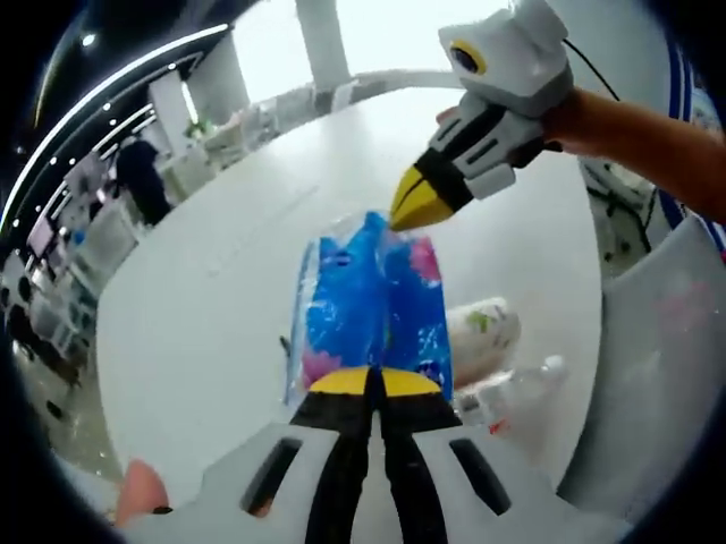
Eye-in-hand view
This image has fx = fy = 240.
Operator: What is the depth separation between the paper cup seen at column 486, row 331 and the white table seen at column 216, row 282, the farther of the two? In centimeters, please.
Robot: 17.7 centimeters.
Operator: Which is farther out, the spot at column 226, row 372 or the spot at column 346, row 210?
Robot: The spot at column 346, row 210.
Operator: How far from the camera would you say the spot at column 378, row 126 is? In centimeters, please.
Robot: 78.0 centimeters.
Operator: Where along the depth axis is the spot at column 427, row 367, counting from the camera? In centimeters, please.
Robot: 13.2 centimeters.
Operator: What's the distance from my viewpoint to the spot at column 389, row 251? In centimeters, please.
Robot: 17.0 centimeters.
